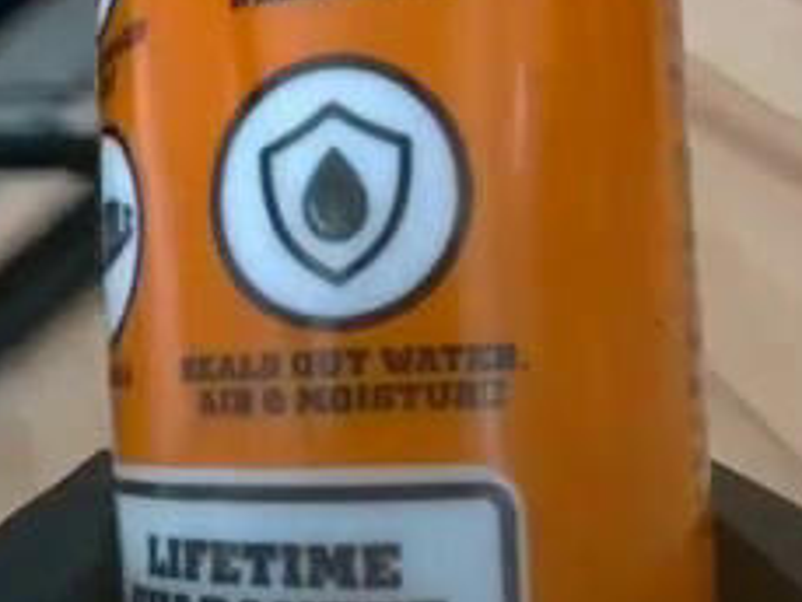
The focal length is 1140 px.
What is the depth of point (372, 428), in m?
0.074
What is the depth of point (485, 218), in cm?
7.5
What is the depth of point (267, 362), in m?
0.077
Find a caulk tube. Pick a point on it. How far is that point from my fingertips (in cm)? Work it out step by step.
Where the fingertips would meet: pixel (390, 500), depth ≈ 10.9 cm
Caulk tube: pixel (404, 306), depth ≈ 7.5 cm
Forward = object depth - fingertip depth = 7.5 - 10.9 = -3.4 cm
Right of the fingertips ≈ -0.2 cm
Down from the fingertips ≈ -1.9 cm
Distance = √(forward² + right² + down²) = √((-3.4)² + (-0.2)² + (-1.9)²) = 3.9 cm
